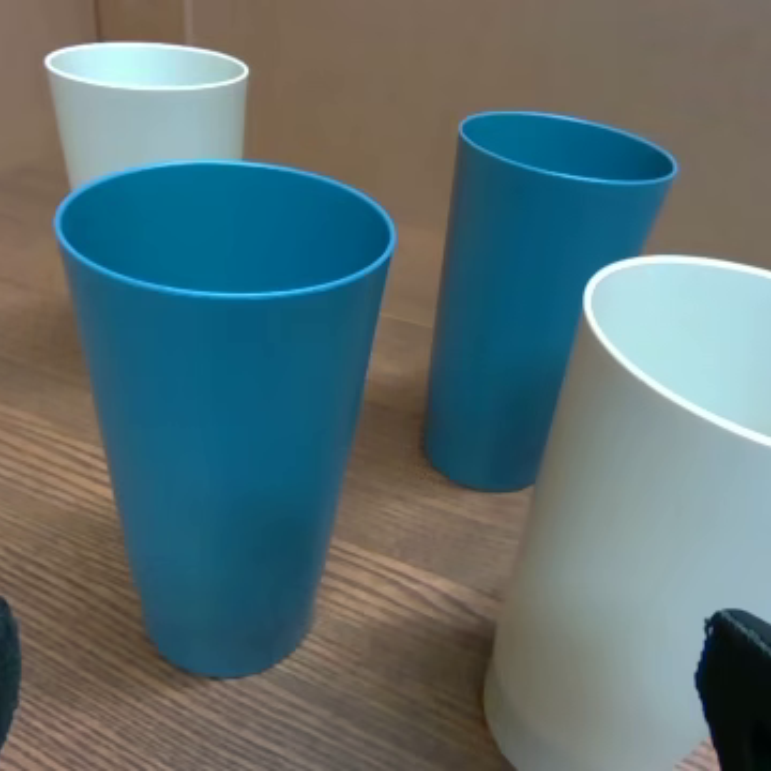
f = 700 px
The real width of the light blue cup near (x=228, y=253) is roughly 0.07 m.
